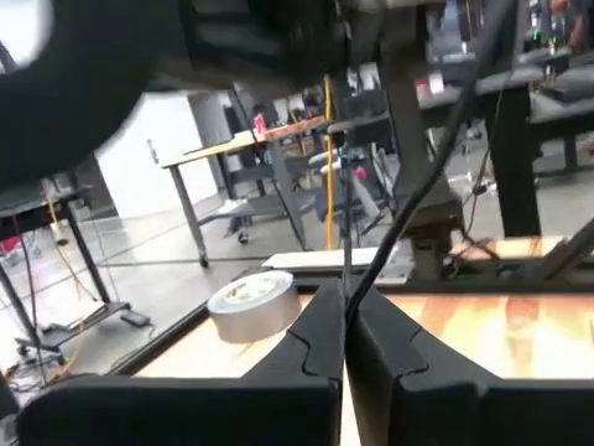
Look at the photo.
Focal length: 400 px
How broad is the tape roll located at column 255, row 305?
Answer: 0.131m
